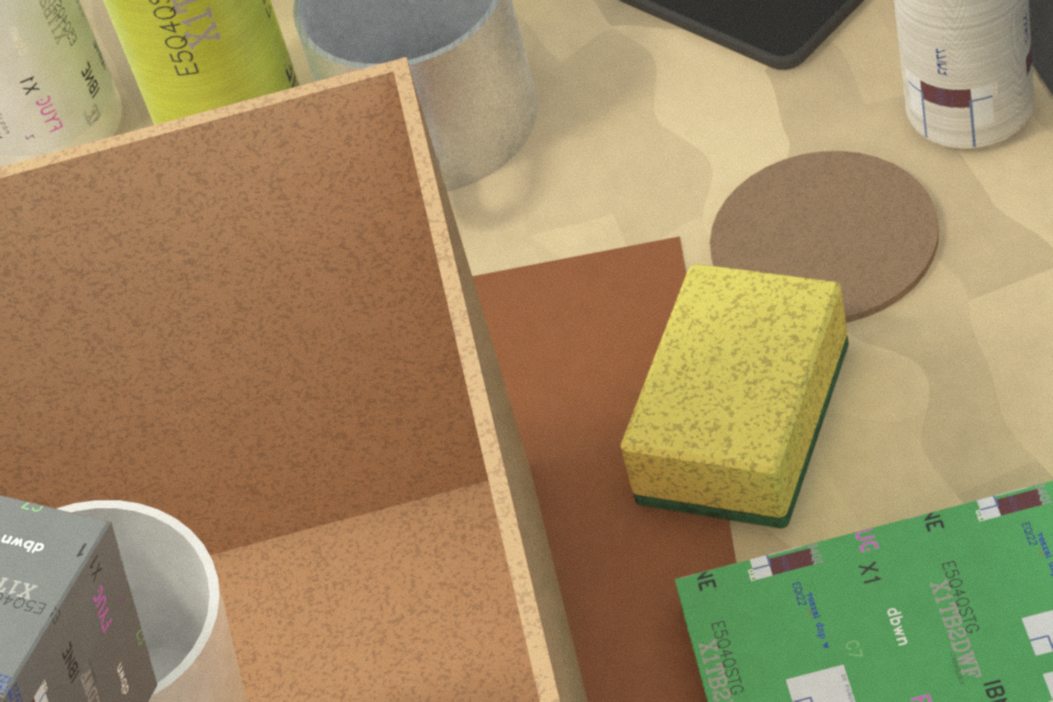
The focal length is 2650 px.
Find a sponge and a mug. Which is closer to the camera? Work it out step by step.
Sponge: at (736, 395), depth ≈ 98.9 cm
Mug: at (450, 81), depth ≈ 109.7 cm
Depths: 98.9 < 109.7
Closer to the camera: sponge
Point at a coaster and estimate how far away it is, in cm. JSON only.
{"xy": [832, 227], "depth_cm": 108.0}
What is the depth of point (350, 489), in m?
1.017
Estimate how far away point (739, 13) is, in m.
1.166
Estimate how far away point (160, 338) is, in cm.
93.7
